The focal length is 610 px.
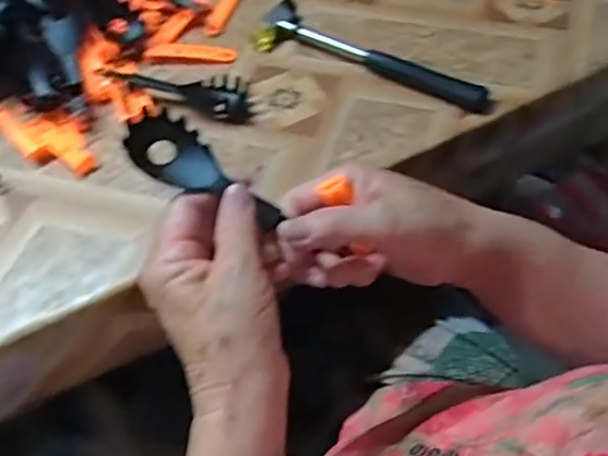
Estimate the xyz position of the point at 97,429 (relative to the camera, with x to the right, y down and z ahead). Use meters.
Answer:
(-0.179, 0.175, 0.529)

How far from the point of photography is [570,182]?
1.082m

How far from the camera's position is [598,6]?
1.835ft

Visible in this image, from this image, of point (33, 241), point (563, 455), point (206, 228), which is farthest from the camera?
point (33, 241)

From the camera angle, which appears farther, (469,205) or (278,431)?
(469,205)

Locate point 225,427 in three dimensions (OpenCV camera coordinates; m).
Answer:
(-0.036, 0.092, 0.284)

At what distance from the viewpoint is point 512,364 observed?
529mm

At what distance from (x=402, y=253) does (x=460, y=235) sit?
0.033m

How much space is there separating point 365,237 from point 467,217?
62mm

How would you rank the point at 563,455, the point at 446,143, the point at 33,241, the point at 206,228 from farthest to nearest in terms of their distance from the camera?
the point at 446,143 → the point at 33,241 → the point at 206,228 → the point at 563,455

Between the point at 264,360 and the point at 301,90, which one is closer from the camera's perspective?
the point at 264,360

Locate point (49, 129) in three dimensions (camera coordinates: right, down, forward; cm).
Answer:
(-20.5, -8.0, 48.7)

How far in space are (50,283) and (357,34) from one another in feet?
1.135

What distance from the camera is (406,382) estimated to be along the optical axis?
0.528m

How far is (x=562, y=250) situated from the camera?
0.365 metres

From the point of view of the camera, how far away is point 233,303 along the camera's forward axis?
0.962ft

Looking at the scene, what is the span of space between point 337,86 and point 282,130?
0.069 m

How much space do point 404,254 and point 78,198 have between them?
0.249 m

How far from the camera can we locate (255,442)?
0.288 m

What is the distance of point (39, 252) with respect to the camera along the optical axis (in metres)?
0.421

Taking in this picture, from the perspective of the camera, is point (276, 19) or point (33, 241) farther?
point (276, 19)

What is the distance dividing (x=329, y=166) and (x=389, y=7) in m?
0.211

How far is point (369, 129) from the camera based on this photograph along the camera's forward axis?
0.487 metres
